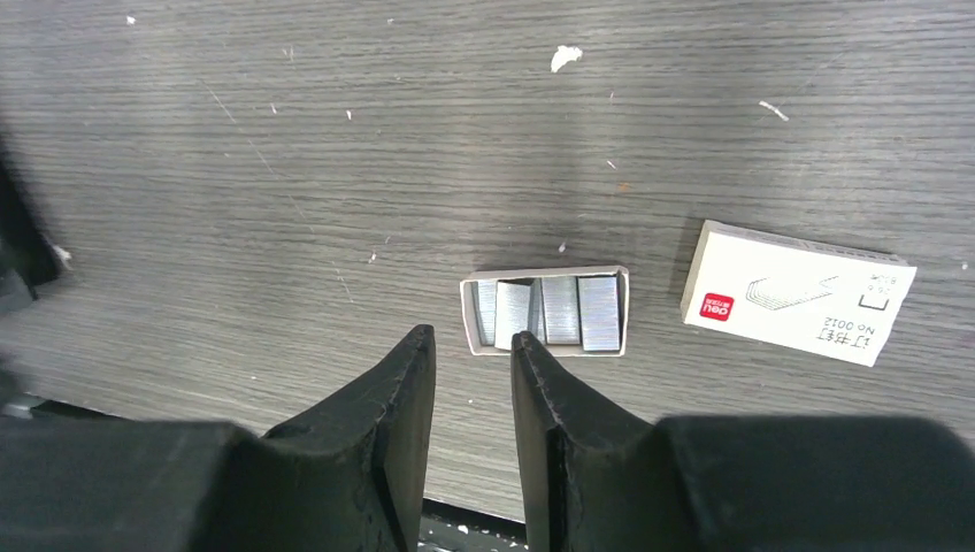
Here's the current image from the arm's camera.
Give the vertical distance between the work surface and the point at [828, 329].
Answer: It's 0.02 m up.
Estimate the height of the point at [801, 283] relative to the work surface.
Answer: It's 0.02 m up.
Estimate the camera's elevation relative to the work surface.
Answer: The camera is at 0.17 m.
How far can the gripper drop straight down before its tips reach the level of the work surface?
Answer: The tips are 0.04 m up.
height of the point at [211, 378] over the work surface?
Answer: It's 0.00 m up.
